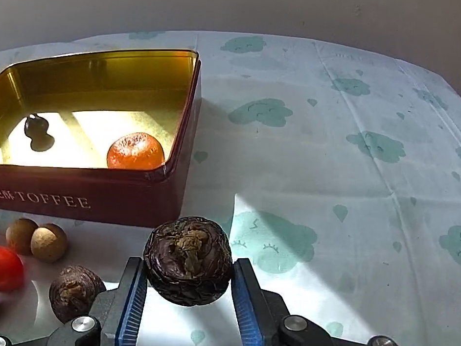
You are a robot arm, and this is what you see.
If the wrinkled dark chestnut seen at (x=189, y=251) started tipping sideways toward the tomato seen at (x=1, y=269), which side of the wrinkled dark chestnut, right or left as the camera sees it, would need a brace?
Left.
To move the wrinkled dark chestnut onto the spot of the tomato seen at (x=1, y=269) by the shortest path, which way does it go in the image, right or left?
Left.
